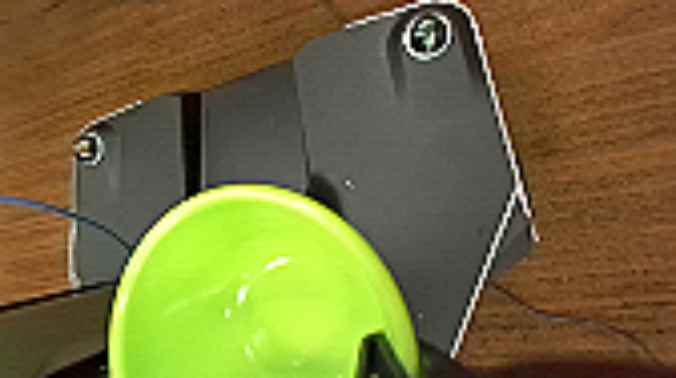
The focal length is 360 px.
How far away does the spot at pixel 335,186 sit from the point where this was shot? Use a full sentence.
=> Relative to the camera, the spot at pixel 335,186 sits at a depth of 43.9 centimetres.
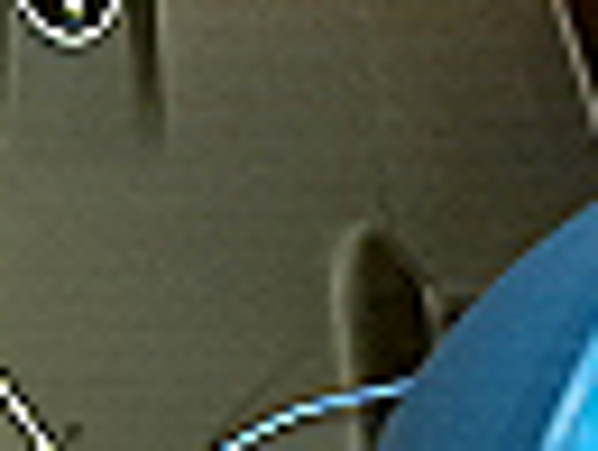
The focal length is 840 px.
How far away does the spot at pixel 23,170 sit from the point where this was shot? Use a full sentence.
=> Relative to the camera, the spot at pixel 23,170 sits at a depth of 43.1 centimetres.
